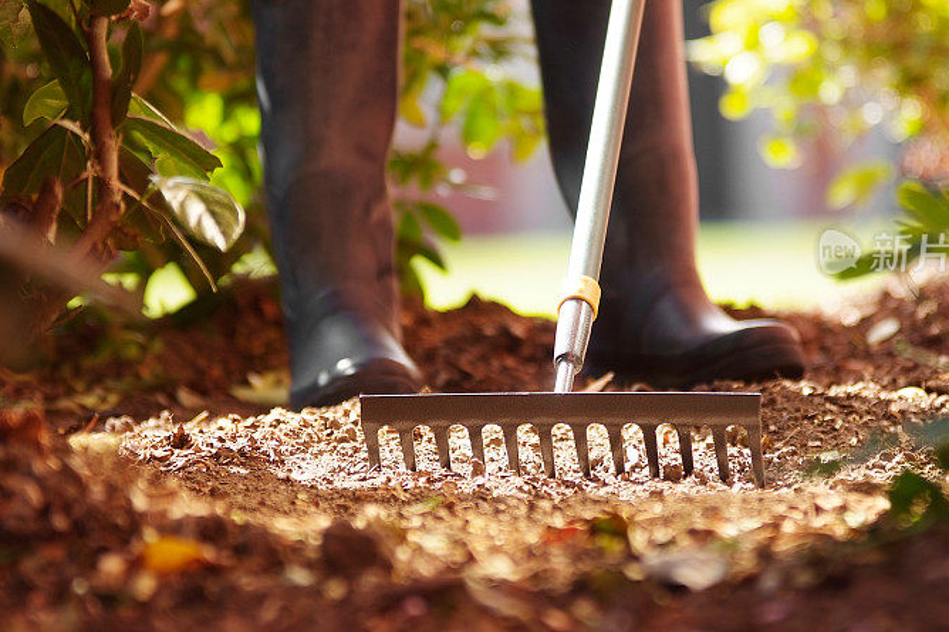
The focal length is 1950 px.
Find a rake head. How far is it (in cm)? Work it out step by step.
Position in the image: (571, 418)
Edge pixels: (361, 421), (759, 426)
Size in the image = √((759 - 361)² + (426 - 421)²) = 398 px
True size ≈ 28.3 cm
Depth = focal length × true size / size in the image = 1950 × 28.3 / 398 = 138.7 cm
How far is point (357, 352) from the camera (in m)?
1.645
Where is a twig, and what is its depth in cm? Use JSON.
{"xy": [101, 127], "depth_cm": 132.8}
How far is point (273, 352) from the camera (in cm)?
198.3
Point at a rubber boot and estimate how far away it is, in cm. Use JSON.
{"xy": [333, 145], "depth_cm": 174.0}
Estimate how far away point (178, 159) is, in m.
1.369
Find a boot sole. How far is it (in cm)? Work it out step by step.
Position in the image: (705, 364)
Edge pixels: (586, 367), (804, 361)
Size in the image = √((804 - 586)² + (367 - 361)²) = 218 px
True size ≈ 19.0 cm
Depth = focal length × true size / size in the image = 1950 × 19.0 / 218 = 170.0 cm
